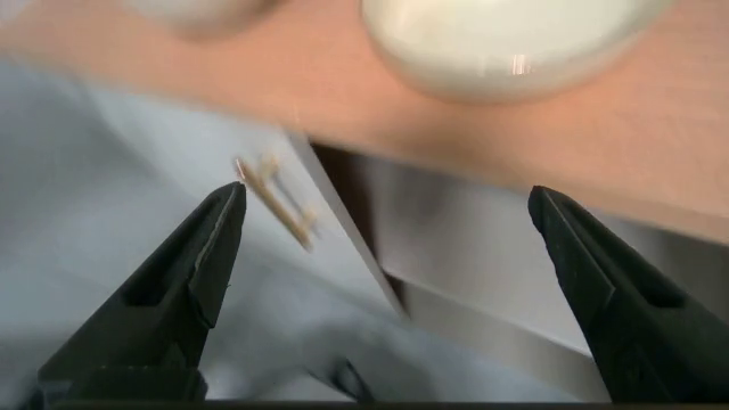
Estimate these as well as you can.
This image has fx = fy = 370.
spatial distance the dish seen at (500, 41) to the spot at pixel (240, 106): 140 mm
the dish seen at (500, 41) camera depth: 181 mm
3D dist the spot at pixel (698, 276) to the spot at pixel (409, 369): 575 mm
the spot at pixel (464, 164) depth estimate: 150 mm
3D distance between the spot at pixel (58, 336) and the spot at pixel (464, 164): 742 mm
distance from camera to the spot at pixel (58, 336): 603 mm
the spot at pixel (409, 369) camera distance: 828 mm
